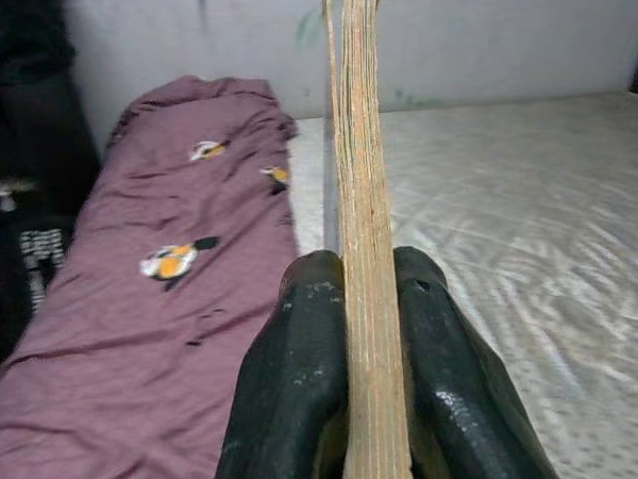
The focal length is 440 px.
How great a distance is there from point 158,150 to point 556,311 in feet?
3.00

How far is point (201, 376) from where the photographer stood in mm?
541

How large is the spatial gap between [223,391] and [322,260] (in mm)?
485

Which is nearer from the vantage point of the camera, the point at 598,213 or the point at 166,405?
the point at 166,405

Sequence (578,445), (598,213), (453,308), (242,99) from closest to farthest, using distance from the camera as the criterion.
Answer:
(453,308), (578,445), (598,213), (242,99)

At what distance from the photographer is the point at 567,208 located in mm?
869

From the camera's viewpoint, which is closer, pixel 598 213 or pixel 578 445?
pixel 578 445

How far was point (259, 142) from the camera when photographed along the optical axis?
1.11m

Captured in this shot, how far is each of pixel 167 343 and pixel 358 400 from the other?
0.57m

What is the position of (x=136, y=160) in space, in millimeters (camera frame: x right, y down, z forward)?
(-427, -185, 1027)

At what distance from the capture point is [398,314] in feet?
0.23

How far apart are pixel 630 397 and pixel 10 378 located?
78.2cm

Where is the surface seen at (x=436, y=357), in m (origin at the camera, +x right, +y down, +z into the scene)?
(0.017, 0.017, 0.061)

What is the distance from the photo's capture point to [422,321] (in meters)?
0.07

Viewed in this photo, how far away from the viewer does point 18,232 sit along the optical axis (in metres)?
1.05

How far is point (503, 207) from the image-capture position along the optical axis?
0.88 meters

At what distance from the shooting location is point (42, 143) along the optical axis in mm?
1029

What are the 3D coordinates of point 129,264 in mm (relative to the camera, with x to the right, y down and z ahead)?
(-325, 43, 751)

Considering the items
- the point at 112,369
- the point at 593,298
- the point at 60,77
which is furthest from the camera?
the point at 60,77

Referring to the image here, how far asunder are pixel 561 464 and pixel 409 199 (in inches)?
22.57

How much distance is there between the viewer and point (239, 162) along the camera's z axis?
1.02m

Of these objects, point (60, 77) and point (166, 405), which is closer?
point (166, 405)

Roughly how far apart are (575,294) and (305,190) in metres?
0.57
